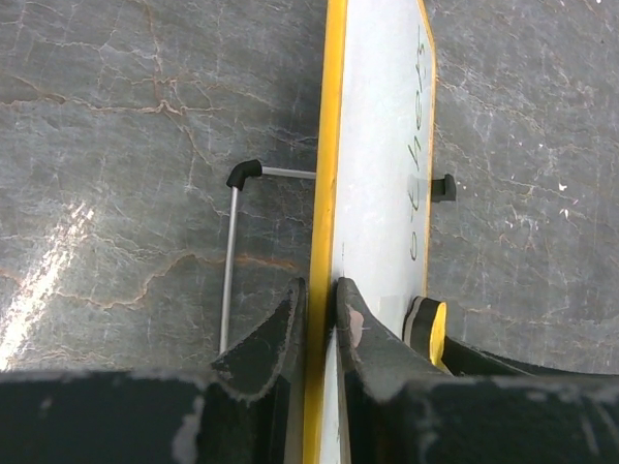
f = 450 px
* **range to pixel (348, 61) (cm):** 14.3
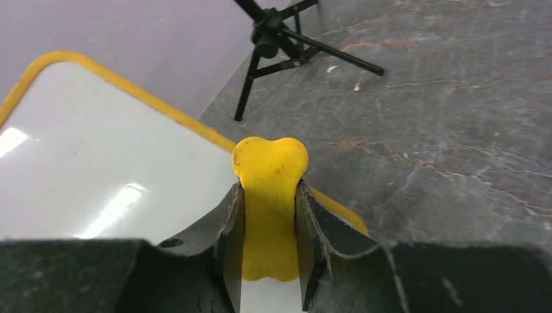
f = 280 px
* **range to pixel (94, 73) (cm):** 14.9
